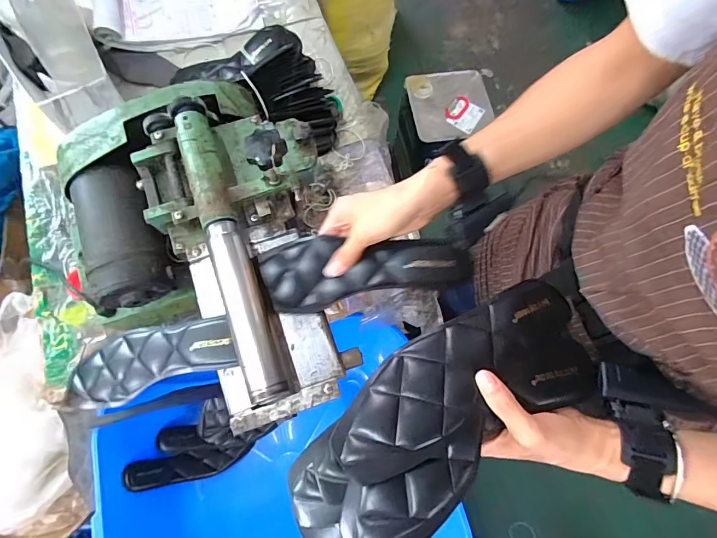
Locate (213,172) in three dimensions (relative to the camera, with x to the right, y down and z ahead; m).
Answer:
(-0.152, -0.101, 0.436)

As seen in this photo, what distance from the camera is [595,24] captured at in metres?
1.646

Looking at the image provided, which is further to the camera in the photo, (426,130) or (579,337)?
(426,130)

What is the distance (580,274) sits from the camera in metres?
0.382

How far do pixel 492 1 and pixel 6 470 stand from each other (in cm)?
213.1

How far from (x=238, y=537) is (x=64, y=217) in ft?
2.252

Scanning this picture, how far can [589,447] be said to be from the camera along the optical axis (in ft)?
1.042

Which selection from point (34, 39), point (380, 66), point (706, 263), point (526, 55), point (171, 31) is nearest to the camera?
point (706, 263)

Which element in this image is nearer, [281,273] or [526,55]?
[281,273]

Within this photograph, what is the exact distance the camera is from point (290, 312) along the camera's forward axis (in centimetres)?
43.8

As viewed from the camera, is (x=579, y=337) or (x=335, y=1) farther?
(x=335, y=1)

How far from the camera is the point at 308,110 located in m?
0.729

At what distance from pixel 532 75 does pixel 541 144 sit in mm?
1521

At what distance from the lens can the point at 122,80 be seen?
79.3 cm

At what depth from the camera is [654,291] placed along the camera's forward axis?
29.6cm

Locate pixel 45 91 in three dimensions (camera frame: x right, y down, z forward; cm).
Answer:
(-56.5, -32.1, 75.1)

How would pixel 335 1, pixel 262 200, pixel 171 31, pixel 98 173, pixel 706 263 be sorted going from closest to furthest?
pixel 706 263 < pixel 262 200 < pixel 98 173 < pixel 171 31 < pixel 335 1

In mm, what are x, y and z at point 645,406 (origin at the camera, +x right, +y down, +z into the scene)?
(231, 111, 335)

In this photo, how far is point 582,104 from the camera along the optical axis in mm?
374

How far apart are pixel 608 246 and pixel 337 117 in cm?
53.1

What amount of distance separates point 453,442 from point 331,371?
0.156 m

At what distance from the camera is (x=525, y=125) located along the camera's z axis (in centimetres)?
38.0

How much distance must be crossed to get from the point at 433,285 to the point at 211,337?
0.772 feet
